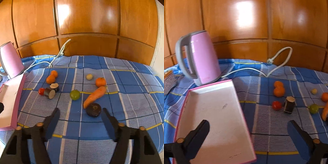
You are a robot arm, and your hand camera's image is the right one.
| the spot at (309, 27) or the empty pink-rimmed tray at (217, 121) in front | The empty pink-rimmed tray at (217, 121). |
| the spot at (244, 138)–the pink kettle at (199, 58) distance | 32.8 cm. |
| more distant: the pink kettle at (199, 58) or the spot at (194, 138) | The pink kettle at (199, 58). |
